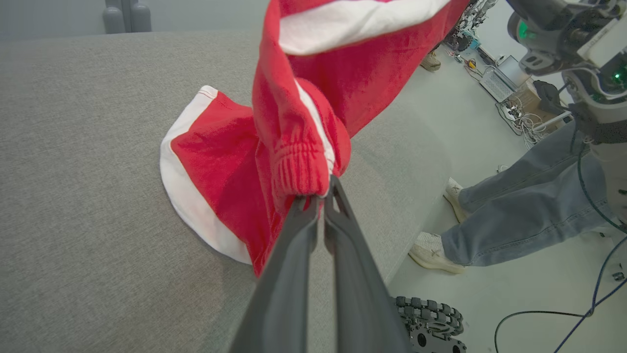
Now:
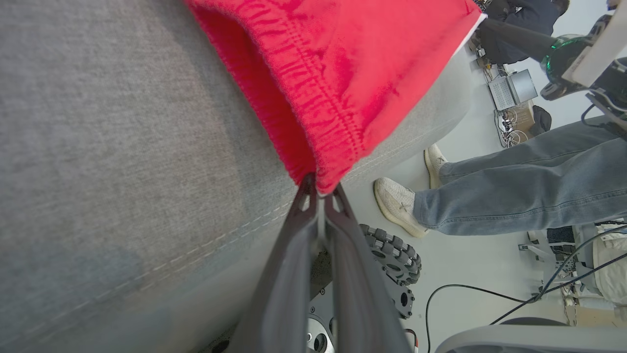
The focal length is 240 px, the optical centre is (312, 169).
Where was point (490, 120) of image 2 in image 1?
[495, 114]
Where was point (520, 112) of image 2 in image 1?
[522, 95]
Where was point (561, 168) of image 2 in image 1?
[555, 185]
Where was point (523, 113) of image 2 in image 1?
[525, 95]
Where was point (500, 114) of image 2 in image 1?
[503, 105]
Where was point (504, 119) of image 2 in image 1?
[509, 108]
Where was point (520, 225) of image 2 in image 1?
[542, 244]
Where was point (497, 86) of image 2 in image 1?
[488, 81]
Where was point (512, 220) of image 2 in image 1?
[533, 242]
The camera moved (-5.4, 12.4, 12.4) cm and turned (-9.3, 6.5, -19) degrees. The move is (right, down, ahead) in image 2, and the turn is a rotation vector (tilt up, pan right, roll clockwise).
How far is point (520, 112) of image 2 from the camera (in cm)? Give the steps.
Same point in image 1: (522, 95)
Lens distortion: too large to triangulate
Depth ≈ 218.5 cm
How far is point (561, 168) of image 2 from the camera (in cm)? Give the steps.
Same point in image 1: (555, 185)
Lens distortion: too large to triangulate
Depth ≈ 47.9 cm
